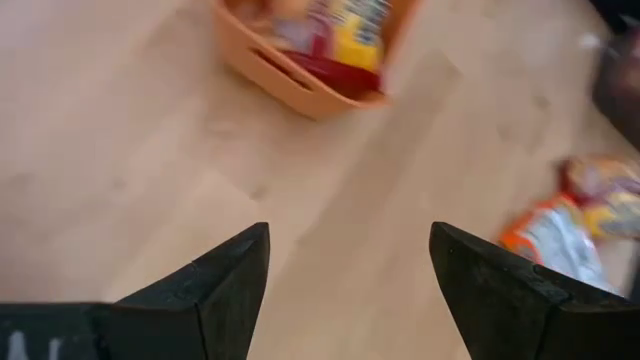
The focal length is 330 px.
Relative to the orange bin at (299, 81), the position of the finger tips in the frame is lower.
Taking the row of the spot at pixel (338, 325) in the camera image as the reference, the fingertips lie above it.
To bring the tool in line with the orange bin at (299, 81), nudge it left.
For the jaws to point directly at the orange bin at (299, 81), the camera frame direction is up.
